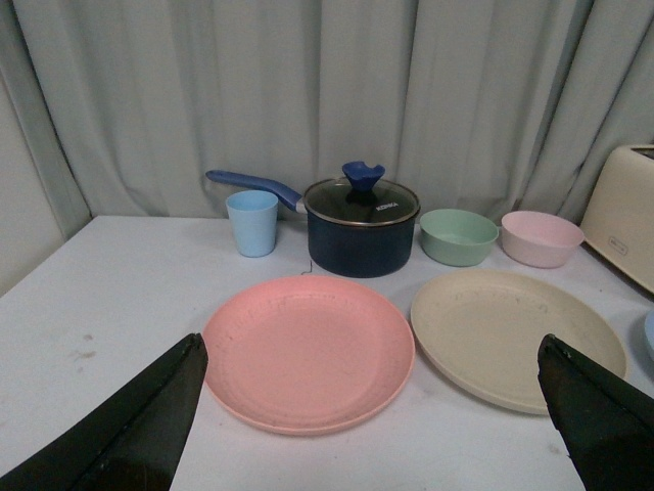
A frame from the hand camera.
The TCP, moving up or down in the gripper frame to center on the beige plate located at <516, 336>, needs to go 25.3 cm down.
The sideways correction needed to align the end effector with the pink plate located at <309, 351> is 2.8 cm left.
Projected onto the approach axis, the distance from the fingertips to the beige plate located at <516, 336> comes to 28.4 cm.
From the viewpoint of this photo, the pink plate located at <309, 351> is 45.3 cm away.
